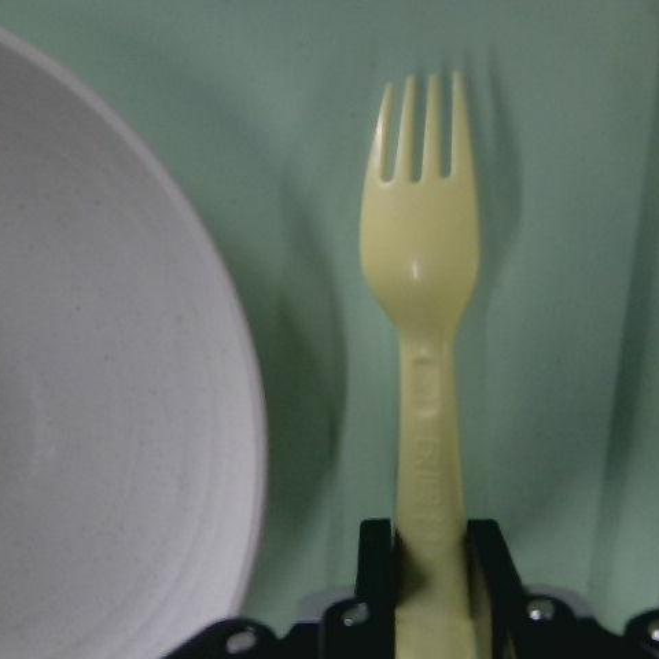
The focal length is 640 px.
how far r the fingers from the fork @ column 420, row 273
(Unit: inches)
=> Estimated at 2.9 in.
